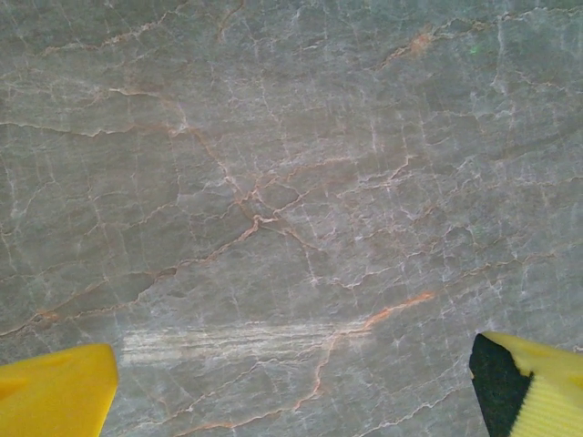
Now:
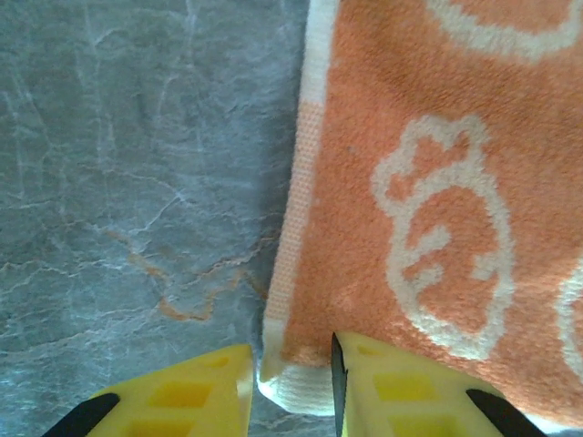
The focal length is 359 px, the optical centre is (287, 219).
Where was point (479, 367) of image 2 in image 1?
out of view
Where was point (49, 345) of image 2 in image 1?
out of view
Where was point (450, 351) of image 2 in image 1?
out of view
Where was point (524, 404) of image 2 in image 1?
out of view
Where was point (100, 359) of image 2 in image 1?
out of view
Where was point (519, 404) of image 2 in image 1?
out of view
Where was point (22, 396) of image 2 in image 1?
out of view
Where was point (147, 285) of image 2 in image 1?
out of view
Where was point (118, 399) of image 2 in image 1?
on the gripper
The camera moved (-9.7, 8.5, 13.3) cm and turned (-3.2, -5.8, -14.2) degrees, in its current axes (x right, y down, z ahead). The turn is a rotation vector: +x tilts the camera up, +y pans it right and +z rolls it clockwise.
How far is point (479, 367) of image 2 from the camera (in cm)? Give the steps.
In image 1: out of view, so can't triangulate
Depth: about 9.9 cm
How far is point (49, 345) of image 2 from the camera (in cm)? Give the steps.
In image 1: out of view, so can't triangulate
Depth: about 9.1 cm
